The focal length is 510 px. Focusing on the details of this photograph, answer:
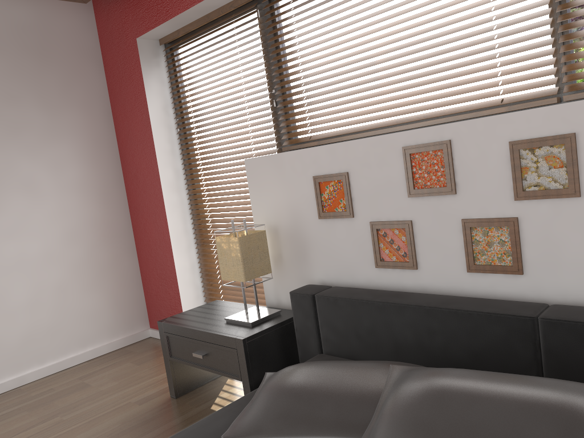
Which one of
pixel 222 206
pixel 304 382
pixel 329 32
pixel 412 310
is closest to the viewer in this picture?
pixel 304 382

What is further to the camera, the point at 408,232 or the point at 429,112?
the point at 429,112

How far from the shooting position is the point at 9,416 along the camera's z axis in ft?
9.10

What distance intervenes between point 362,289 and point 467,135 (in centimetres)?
76

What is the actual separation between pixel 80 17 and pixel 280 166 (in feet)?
7.06

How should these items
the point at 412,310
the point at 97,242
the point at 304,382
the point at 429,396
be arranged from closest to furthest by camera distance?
the point at 429,396
the point at 304,382
the point at 412,310
the point at 97,242

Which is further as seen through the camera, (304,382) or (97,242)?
(97,242)

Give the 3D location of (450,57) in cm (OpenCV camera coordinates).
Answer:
(65, -66, 208)

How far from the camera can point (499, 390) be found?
3.90ft

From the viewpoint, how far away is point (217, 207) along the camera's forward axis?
3306 millimetres

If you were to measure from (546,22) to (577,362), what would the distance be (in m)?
1.17

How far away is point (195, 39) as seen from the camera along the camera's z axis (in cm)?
321

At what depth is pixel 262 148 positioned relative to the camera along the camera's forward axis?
292 centimetres

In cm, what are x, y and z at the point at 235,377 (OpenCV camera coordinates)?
(-25, 71, 226)

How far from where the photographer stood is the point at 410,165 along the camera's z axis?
6.43ft

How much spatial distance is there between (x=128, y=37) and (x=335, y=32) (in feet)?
5.26

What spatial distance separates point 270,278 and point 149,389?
106 centimetres

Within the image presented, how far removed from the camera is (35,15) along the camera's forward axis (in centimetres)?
335

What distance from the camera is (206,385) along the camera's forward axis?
9.17 ft

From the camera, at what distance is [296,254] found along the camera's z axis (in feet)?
8.18

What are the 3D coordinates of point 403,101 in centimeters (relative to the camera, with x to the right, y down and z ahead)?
(51, -54, 232)

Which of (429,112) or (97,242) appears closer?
(429,112)

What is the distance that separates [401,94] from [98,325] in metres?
2.64
